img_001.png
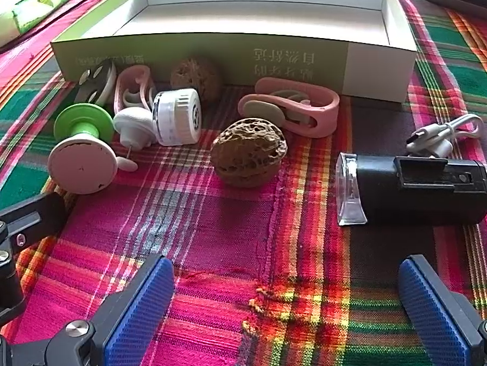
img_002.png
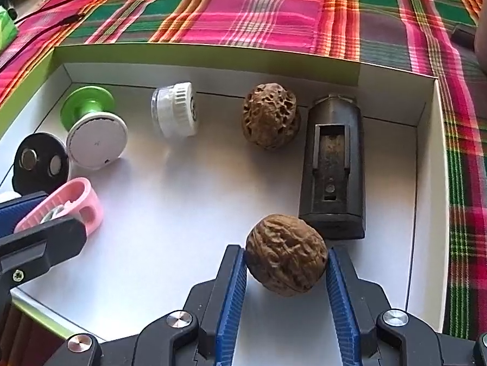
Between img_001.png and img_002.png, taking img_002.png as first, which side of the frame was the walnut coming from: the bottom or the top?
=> the bottom
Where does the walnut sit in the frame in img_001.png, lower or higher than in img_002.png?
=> higher
